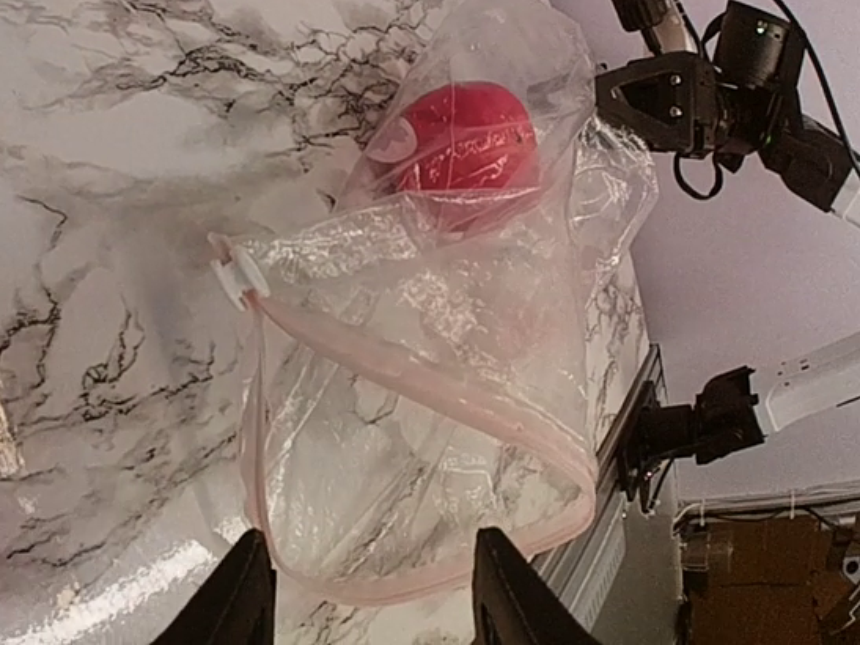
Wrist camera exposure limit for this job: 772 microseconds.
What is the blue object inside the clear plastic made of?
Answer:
The object inside the clear plastic is red, not blue, and I can't tell for sure what it's made of.
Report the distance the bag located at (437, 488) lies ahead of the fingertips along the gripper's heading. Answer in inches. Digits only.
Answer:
4.7
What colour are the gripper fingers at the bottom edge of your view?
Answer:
The gripper fingers are black.
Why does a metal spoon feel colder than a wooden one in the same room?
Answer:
Metal conducts heat away from the skin faster than wood does.
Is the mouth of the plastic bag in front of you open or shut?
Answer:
Open
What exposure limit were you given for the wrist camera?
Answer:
772 microseconds
